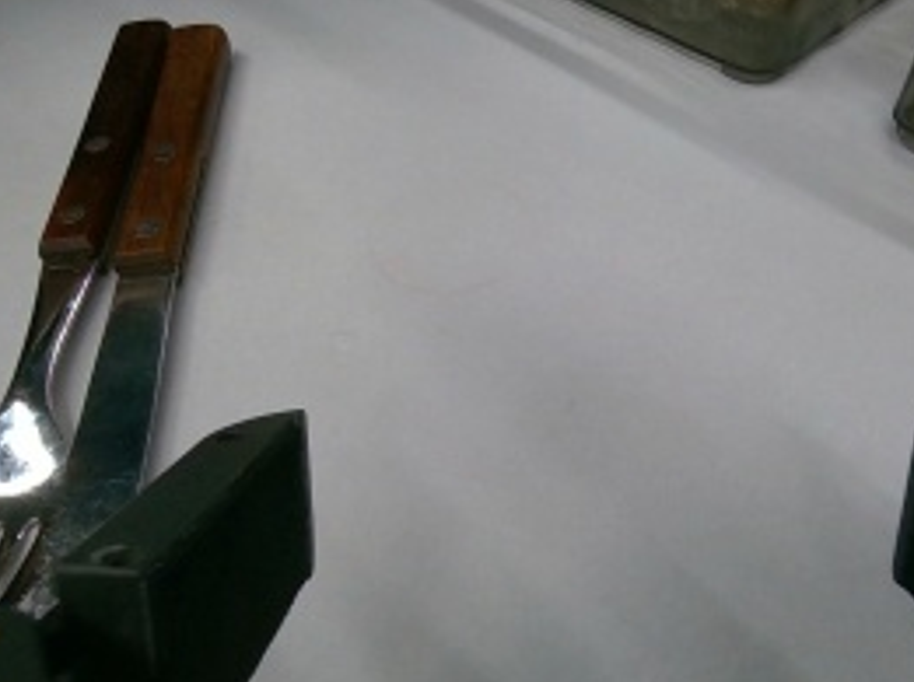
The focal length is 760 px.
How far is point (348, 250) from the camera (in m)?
0.178
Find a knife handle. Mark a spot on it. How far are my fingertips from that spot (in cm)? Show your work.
Where the fingertips would meet: pixel (588, 439), depth ≈ 11.2 cm
Knife handle: pixel (190, 85), depth ≈ 20.4 cm
Forward = object depth - fingertip depth = 20.4 - 11.2 = 9.2 cm
Right of the fingertips ≈ -10.0 cm
Down from the fingertips ≈ -9.0 cm
Distance = sqrt(forward^2 + right^2 + down^2) = sqrt(9.2^2 + (-10.0)^2 + (-9.0)^2) = 16.3 cm
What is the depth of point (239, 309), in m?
0.169
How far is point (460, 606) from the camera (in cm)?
12.7
